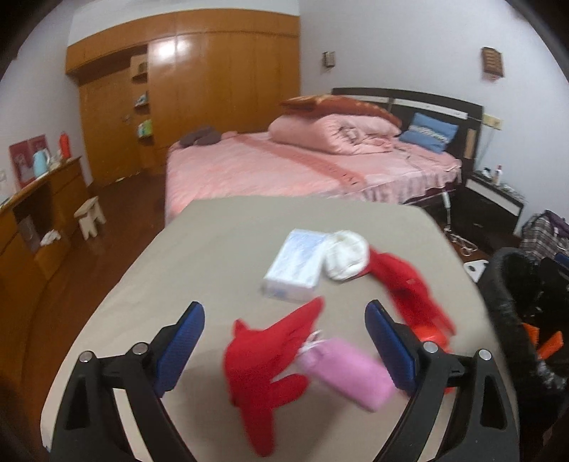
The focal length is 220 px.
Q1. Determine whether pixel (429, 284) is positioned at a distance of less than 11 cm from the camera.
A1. no

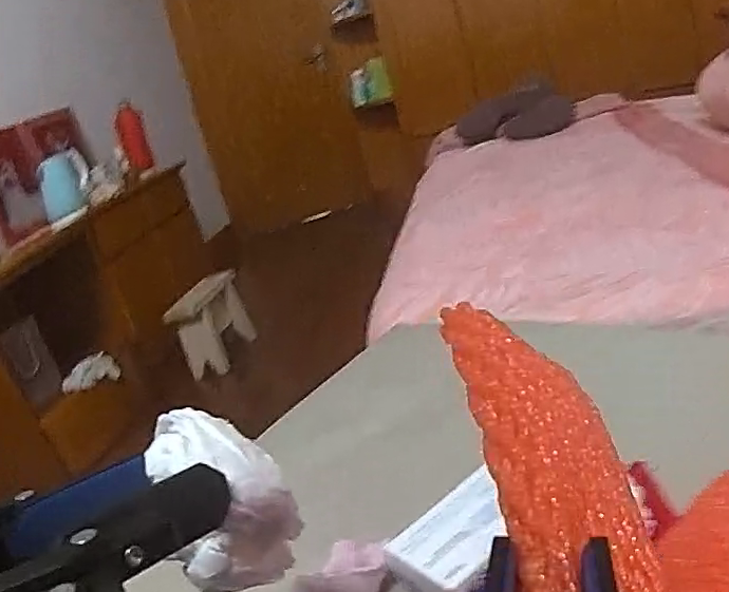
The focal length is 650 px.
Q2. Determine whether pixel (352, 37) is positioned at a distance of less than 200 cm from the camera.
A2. no

